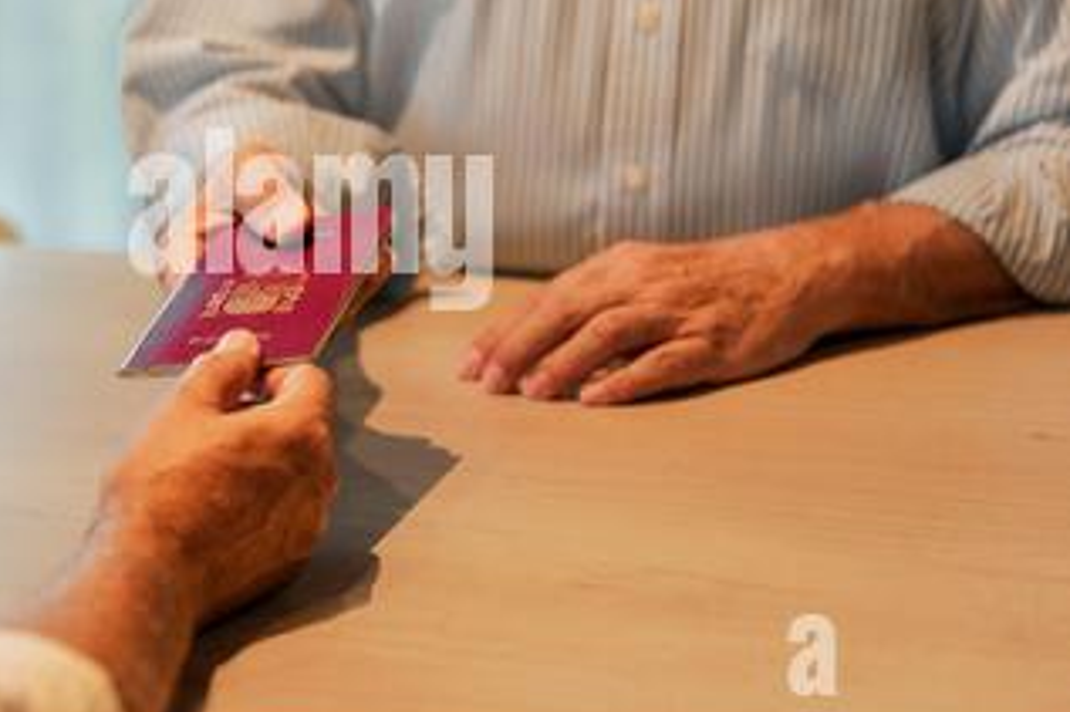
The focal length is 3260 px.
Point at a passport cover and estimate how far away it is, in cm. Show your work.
Pixel: (264, 295)
Endpoints: (123, 366), (386, 234)
Span in pixels = √((386 − 123)² + (366 − 234)²) = 294 px
Real span ≈ 12.0 cm
Distance from the camera = focal length × real span ÷ span in pixels = 3260 × 12.0 ÷ 294 = 133.1 cm
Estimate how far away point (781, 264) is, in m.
1.43
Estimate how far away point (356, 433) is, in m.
1.34
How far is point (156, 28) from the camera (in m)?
1.62
